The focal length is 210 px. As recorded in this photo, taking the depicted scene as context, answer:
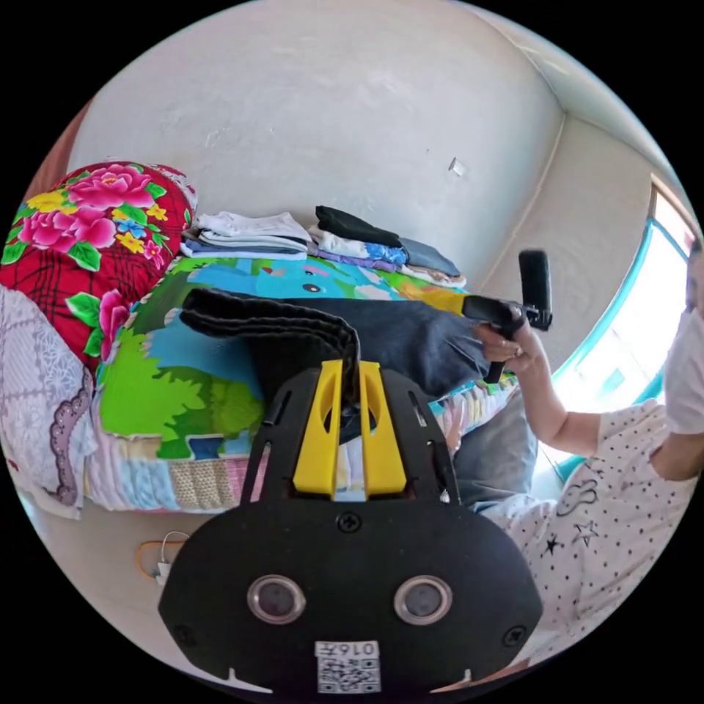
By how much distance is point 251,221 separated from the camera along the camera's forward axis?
0.74 metres

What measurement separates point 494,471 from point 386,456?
776 mm

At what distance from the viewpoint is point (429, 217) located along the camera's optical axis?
125.3 cm

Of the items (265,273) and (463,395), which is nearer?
(463,395)

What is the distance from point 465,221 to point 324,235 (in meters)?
1.35

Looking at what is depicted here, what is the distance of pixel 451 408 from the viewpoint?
44.8 cm

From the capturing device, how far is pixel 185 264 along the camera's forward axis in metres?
0.48

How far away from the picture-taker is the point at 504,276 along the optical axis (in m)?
1.83

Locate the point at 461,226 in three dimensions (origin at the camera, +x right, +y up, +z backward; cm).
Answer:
(90.2, 109.6, -138.5)

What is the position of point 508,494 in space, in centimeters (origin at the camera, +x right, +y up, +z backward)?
(50.7, -44.9, -46.8)

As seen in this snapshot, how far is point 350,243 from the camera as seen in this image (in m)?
0.82

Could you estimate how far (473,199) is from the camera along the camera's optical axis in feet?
3.92

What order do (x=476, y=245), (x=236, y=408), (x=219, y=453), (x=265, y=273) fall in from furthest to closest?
(x=476, y=245) → (x=265, y=273) → (x=236, y=408) → (x=219, y=453)

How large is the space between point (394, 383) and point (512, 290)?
2485 millimetres

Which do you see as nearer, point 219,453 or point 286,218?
point 219,453

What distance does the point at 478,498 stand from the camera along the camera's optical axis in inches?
20.52

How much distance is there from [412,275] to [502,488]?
106.9cm

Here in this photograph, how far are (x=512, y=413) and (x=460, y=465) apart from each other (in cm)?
28.8

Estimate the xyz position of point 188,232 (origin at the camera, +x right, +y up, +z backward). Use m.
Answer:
(-0.567, 0.425, -0.489)

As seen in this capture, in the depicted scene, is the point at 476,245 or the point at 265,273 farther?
the point at 476,245

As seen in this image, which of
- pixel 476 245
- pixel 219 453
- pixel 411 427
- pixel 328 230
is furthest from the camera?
pixel 476 245

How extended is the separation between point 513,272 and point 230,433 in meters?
2.61

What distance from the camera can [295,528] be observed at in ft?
0.14
